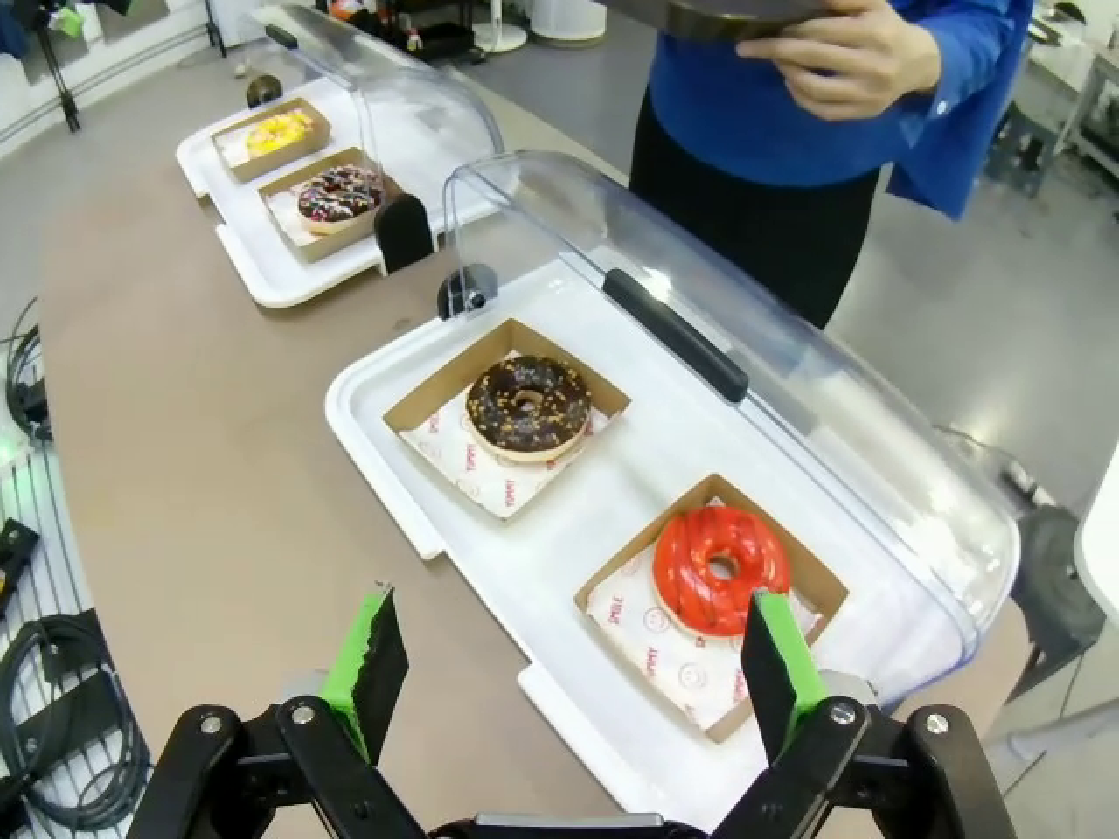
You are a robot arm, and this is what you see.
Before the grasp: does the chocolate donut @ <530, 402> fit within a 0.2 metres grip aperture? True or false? true
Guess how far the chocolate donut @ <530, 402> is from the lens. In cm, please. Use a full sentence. Along the camera's viewing axis, the chocolate donut @ <530, 402> is 47.8 centimetres out.
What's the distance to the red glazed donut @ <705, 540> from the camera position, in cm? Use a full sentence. The distance from the camera to the red glazed donut @ <705, 540> is 40.3 centimetres.
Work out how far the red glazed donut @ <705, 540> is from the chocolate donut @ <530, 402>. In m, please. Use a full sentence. The red glazed donut @ <705, 540> and the chocolate donut @ <530, 402> are 0.168 metres apart.
